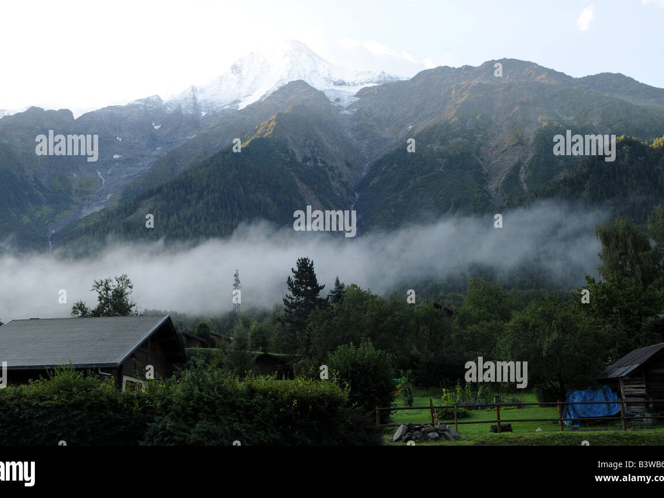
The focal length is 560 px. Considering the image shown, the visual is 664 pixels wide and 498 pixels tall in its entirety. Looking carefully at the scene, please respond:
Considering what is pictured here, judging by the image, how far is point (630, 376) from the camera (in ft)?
109

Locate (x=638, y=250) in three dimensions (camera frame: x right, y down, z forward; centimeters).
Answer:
(3806, 15, 7007)

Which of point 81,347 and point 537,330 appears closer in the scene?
point 81,347

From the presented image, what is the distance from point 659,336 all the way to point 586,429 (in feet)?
85.5

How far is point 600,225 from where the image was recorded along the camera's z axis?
7567 cm

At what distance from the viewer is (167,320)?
35.6 m

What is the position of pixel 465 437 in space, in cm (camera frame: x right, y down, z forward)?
(603, 854, 2544)

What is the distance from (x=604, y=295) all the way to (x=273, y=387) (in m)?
42.1

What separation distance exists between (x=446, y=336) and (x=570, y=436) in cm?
4718

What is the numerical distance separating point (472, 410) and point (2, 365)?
2912 cm

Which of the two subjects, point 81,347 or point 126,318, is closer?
point 81,347

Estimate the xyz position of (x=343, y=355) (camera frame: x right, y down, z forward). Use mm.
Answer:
(655, 6060, 31714)

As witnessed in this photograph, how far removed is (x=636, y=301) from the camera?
52187mm

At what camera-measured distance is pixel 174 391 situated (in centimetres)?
1951

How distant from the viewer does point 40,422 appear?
18406 millimetres

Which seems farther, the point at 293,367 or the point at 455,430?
the point at 293,367

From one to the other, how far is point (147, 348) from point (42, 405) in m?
15.7

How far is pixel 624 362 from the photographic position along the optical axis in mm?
35935

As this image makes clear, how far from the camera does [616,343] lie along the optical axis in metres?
47.2

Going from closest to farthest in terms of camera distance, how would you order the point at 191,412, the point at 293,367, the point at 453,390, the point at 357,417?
1. the point at 191,412
2. the point at 357,417
3. the point at 453,390
4. the point at 293,367

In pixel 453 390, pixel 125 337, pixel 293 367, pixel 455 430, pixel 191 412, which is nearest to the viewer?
pixel 191 412

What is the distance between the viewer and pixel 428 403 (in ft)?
149

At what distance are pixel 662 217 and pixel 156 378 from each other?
66.9 meters
